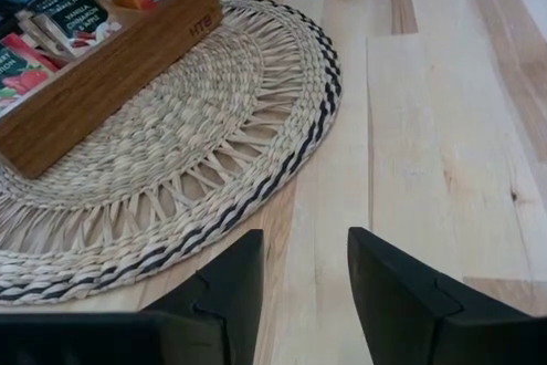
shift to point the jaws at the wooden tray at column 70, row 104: 0.166 m to the left; 0.020 m up
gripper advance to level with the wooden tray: 0.176 m
